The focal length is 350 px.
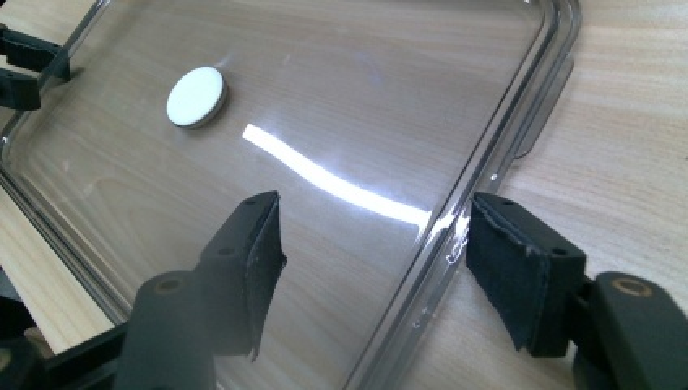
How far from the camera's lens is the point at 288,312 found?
128 millimetres

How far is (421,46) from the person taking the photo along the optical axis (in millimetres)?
151

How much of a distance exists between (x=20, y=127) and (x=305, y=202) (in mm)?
271

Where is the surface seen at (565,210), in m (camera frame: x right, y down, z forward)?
(0.068, 0.004, 0.106)

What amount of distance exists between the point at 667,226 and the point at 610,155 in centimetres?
2.5

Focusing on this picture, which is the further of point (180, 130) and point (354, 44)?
point (180, 130)

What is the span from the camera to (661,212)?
0.319 feet

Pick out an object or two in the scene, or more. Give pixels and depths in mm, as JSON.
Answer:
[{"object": "knob", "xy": [195, 96], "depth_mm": 184}]

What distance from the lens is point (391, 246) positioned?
0.403 ft

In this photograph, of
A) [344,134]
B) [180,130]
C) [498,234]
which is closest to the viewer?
[498,234]

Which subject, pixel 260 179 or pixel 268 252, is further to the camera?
pixel 260 179

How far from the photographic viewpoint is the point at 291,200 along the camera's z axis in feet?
0.481

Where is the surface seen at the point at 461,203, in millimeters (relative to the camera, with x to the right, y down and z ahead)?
(40, 3, 119)

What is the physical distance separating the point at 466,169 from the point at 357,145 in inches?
1.74

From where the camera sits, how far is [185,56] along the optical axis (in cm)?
21.8

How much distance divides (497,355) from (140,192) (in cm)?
18.0

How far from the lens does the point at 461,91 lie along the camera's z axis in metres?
0.135

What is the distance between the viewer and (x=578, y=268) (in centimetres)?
6.5
